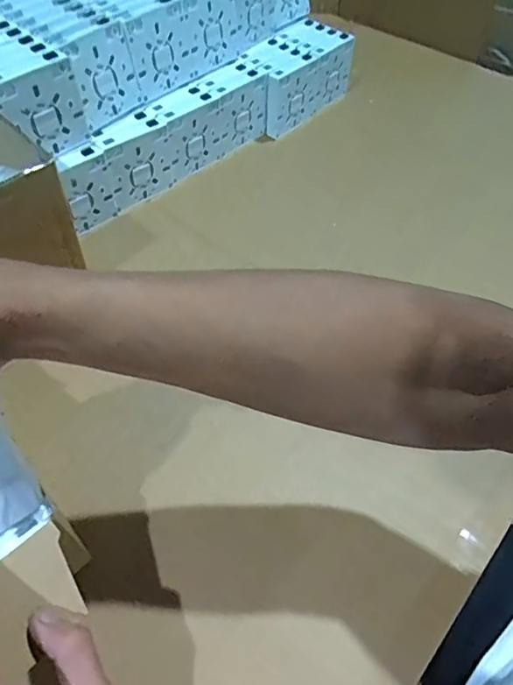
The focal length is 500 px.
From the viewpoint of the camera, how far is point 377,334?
0.219 meters

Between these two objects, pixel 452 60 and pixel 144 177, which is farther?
pixel 452 60

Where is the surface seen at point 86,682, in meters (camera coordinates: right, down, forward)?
(-0.084, 0.168, 0.248)

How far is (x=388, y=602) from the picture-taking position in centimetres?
35.3

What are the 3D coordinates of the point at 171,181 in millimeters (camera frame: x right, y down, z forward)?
(-109, -204, 636)

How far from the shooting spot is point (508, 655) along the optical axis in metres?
0.416

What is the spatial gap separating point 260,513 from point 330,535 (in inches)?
2.18

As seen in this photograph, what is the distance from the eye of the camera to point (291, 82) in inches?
26.37

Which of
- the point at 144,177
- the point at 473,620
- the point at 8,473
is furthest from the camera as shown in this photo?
the point at 144,177

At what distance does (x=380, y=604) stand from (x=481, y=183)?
1025mm

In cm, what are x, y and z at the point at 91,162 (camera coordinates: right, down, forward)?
(-17.7, -19.3, 53.6)

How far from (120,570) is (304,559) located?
0.134 metres

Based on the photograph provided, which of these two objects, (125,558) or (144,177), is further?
(144,177)

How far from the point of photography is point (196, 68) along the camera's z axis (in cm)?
62.4

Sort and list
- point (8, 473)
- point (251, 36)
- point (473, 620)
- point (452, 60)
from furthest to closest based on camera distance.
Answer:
point (452, 60) > point (251, 36) > point (473, 620) > point (8, 473)

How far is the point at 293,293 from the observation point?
22.8cm

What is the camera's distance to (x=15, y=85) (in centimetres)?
45.4

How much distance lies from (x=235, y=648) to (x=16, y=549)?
0.528ft

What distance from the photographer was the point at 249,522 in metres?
0.381

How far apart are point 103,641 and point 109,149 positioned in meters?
0.467

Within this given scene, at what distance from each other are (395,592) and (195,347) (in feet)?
0.832

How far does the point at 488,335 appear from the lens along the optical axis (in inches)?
8.81

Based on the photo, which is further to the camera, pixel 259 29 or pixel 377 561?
pixel 259 29
